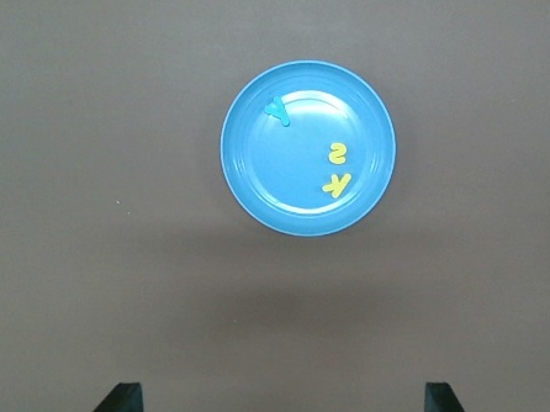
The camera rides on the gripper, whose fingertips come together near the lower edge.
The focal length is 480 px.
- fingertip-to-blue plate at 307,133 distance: 419 millimeters
